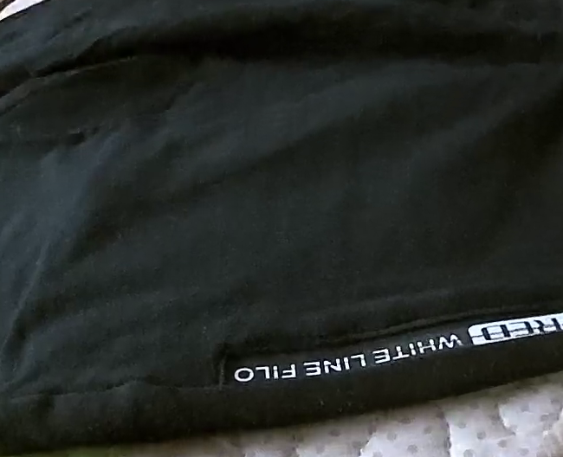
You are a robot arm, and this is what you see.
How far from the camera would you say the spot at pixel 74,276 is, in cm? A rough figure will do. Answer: About 15 cm
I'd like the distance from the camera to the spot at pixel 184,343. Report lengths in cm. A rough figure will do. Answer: About 13 cm
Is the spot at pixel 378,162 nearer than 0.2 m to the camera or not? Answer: Yes
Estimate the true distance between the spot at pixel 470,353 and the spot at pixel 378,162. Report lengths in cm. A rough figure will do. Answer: About 7 cm
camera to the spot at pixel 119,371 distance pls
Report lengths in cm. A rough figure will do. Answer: About 13 cm
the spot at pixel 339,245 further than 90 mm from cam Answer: Yes
